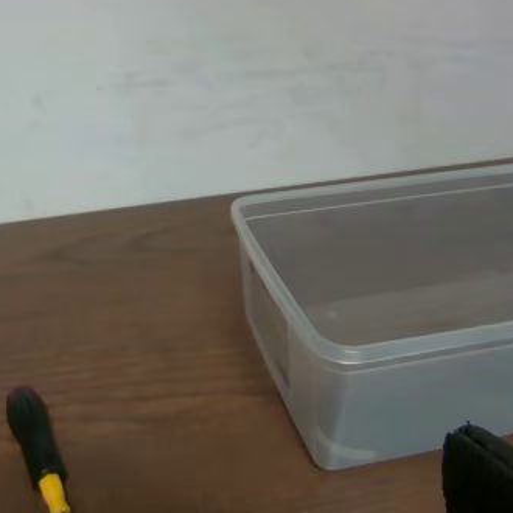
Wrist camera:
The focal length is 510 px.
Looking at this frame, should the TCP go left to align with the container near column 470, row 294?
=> no
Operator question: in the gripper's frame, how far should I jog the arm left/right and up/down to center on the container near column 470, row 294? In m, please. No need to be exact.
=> right 0.23 meters, then down 0.13 meters
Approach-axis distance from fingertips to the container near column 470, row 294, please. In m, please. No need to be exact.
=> 0.30 meters
